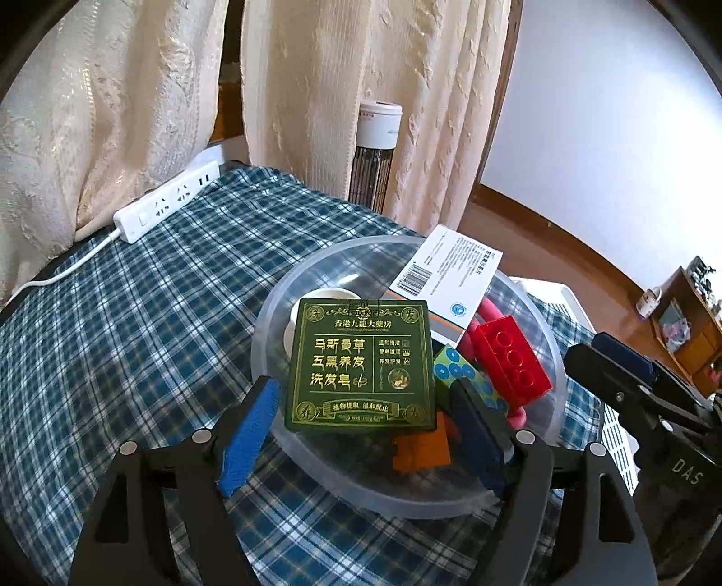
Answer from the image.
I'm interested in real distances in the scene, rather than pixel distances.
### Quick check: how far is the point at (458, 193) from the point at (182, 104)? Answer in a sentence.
From the point at (458, 193) to the point at (182, 104) it is 128.7 cm.

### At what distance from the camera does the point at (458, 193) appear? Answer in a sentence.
From the viewpoint of this photo, the point at (458, 193) is 124.9 cm away.

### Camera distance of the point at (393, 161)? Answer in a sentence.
The camera depth at the point at (393, 161) is 76.2 cm.

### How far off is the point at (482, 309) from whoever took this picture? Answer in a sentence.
The point at (482, 309) sits 21.1 cm from the camera.

